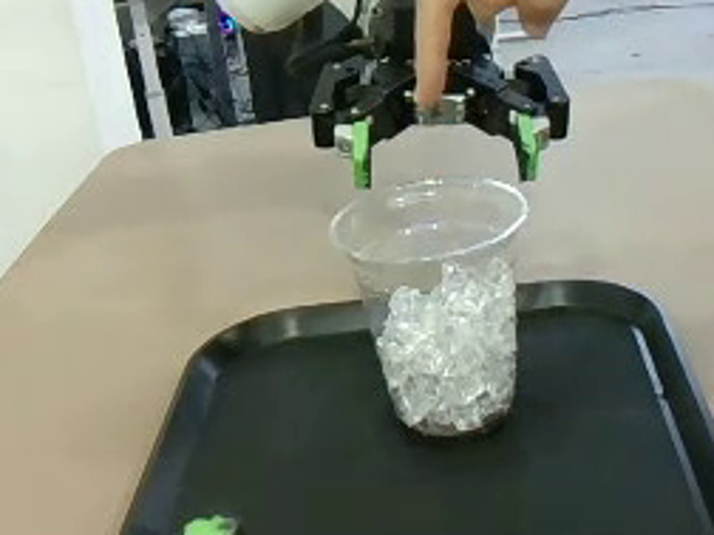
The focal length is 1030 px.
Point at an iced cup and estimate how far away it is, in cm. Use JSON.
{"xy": [426, 242], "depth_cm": 46.2}
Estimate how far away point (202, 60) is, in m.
3.75
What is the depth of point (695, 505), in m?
0.39
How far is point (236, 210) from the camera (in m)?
0.78
